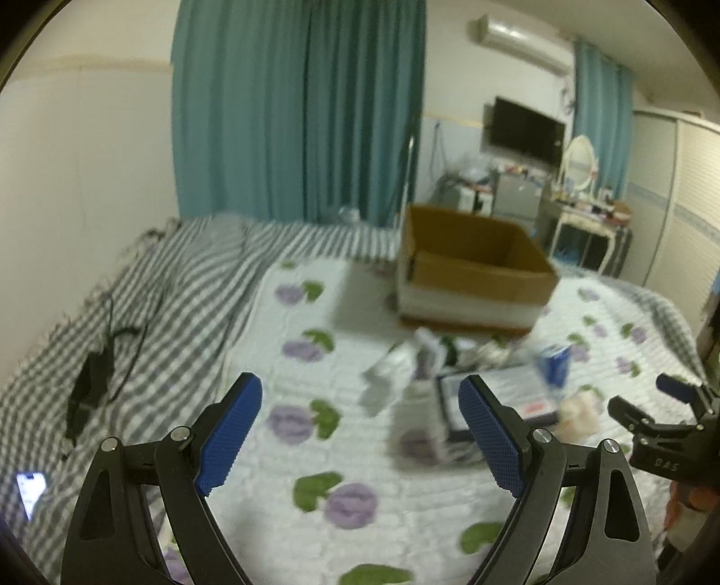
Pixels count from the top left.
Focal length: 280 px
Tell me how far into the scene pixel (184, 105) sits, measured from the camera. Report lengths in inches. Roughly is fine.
23 in from the camera.

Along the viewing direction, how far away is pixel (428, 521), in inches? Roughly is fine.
7 in from the camera.

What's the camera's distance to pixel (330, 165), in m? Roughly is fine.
Close to 2.05 m.

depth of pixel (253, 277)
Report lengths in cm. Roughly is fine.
I'd estimate 41 cm.

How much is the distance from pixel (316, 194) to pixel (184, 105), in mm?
My estimate is 1608 mm.

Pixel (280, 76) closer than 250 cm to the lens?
yep

